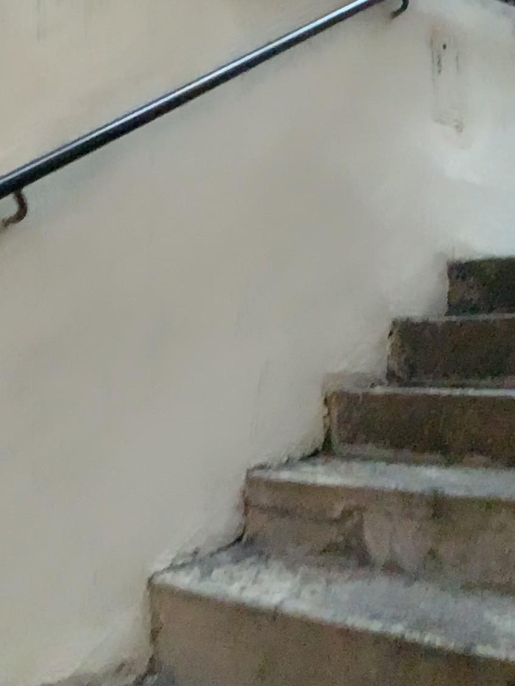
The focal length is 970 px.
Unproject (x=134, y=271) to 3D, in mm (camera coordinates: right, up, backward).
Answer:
(-246, 144, -1942)

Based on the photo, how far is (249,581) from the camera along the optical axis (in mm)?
1765

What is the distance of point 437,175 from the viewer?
2.89 meters

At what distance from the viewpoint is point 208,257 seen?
6.92 ft

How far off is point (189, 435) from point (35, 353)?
1.43ft

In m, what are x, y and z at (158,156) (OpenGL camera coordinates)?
(-0.21, 0.39, -2.01)

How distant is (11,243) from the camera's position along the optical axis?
66.9 inches

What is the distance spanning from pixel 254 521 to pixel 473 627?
0.67 m

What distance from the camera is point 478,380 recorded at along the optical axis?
227 centimetres

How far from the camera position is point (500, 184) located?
10.2 feet

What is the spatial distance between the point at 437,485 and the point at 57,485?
2.33 feet

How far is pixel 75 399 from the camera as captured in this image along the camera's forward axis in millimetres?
1807

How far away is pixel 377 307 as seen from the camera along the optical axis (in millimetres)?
2590

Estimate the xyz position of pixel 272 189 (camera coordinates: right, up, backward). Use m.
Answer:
(0.04, 0.37, -2.29)

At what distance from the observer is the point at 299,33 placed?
7.87 ft

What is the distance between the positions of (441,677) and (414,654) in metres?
0.05
